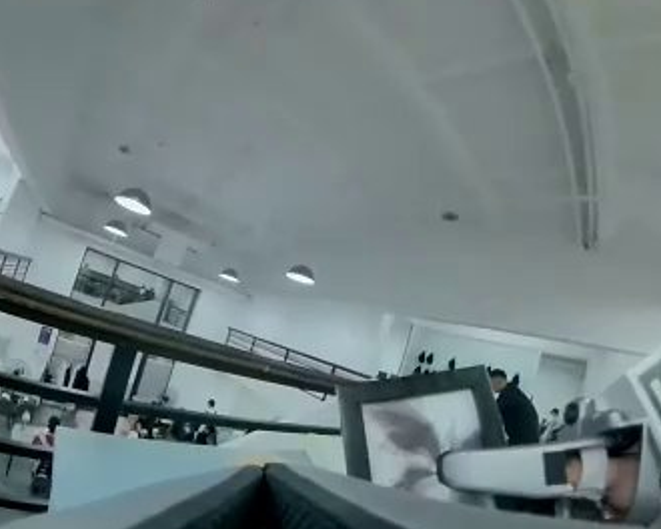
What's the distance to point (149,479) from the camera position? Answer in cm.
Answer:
Around 37.7 centimetres
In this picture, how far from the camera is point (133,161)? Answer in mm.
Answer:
Around 4036 millimetres
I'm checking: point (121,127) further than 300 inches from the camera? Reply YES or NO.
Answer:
NO
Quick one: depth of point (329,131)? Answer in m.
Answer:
Around 3.144 metres
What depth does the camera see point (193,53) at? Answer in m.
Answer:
Around 2.528 metres
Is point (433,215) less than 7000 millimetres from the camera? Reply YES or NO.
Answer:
YES
